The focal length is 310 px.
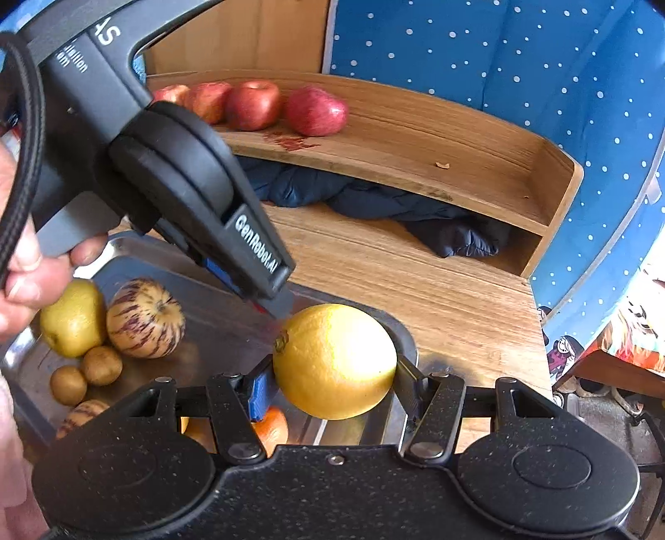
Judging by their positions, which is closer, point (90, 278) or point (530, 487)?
point (530, 487)

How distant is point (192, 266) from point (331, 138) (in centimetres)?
20.6

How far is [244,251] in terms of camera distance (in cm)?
9.1

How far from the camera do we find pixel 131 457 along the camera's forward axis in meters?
0.045

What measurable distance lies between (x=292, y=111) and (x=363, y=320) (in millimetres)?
274

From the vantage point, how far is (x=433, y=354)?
0.711ft

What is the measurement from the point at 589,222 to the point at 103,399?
0.519 m

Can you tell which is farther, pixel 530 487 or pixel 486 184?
pixel 486 184

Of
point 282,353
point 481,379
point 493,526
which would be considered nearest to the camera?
point 493,526

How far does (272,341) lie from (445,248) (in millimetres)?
193

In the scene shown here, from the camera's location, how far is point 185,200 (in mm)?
67

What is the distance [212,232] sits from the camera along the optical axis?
0.078 meters

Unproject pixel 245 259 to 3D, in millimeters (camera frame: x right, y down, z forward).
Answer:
(-28, -8, 93)

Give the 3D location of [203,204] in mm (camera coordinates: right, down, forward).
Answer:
(-34, -21, 72)

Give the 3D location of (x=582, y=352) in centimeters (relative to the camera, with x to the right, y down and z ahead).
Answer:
(38.4, 10.4, 36.7)

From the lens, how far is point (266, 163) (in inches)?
12.51

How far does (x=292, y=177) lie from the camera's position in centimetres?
31.8

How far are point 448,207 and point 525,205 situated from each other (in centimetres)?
8.7

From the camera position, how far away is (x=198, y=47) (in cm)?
32.8

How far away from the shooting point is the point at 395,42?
0.875 feet

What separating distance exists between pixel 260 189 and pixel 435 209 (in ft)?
0.624

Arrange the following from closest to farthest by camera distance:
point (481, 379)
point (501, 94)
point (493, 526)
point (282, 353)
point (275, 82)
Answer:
point (493, 526) → point (282, 353) → point (481, 379) → point (501, 94) → point (275, 82)

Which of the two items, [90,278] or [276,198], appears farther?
[276,198]
